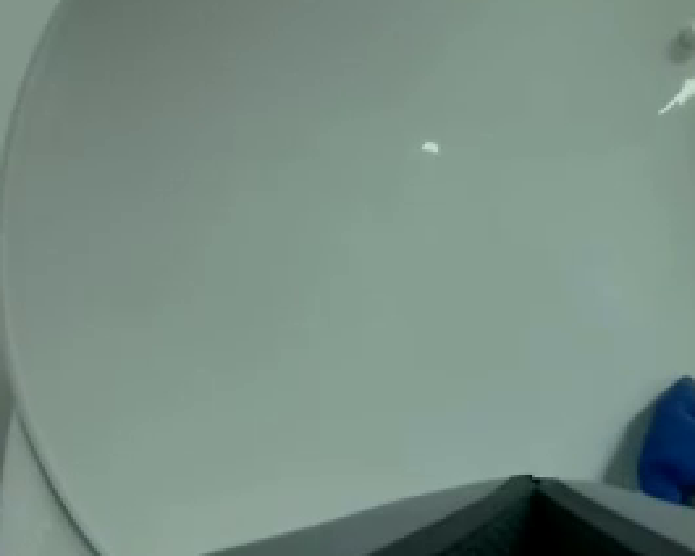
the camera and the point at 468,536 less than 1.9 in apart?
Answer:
nope
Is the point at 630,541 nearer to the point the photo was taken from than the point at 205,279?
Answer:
yep
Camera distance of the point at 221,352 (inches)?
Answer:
about 6.9 in
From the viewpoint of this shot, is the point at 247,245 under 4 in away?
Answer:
nope
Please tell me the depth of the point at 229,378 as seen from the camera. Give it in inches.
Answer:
about 7.1 in
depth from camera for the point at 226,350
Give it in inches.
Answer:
about 6.9 in
